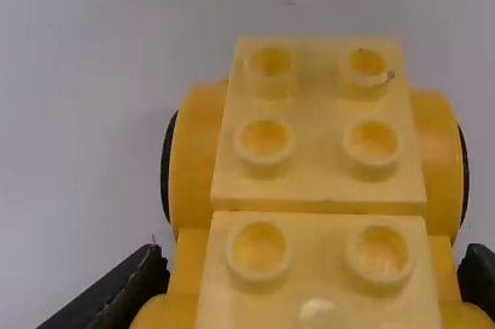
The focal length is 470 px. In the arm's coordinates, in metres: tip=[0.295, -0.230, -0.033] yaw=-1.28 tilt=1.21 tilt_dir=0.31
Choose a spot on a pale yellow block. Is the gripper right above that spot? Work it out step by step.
Pale yellow block: at (308, 294)
Going straight down, the gripper lands at: (306, 274)
Offset right in the image: about 0.001 m
Offset up in the image: about -0.016 m
Image right, in the arm's axes = (cos(yaw), sin(yaw)) = (cos(-1.28), sin(-1.28)) = (0.287, -0.958)
Image up, in the arm's axes = (-sin(yaw), cos(yaw)) = (0.958, 0.287)
Move = offset right * image right + offset up * image up = 0.001 * (0.287, -0.958) + (-0.016) * (0.958, 0.287) = (-0.015, -0.006) m
Target = tip + move = (0.295, -0.230) + (-0.015, -0.006) = (0.280, -0.236) m
Length of the move = sqrt((-0.015)^2 + (-0.006)^2) = 0.016 m
Lined up (within 0.02 m)? 0.016 < 0.02, so yes
